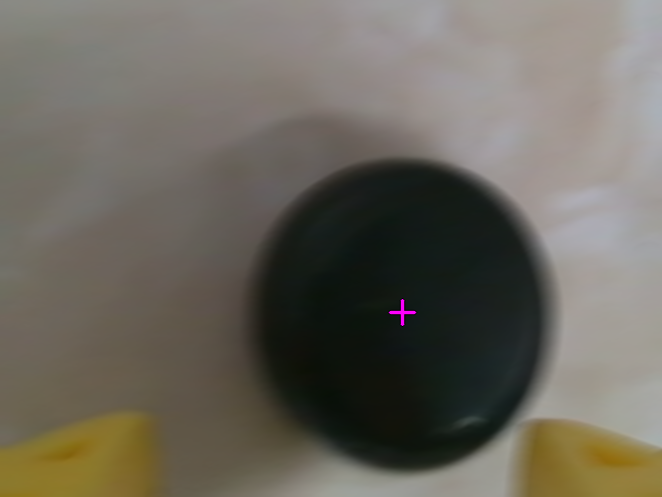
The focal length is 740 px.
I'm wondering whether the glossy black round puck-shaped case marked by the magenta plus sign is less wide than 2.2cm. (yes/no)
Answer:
No
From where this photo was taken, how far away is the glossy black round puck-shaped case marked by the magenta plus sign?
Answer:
The camera is separated from the glossy black round puck-shaped case marked by the magenta plus sign by 11.0cm.
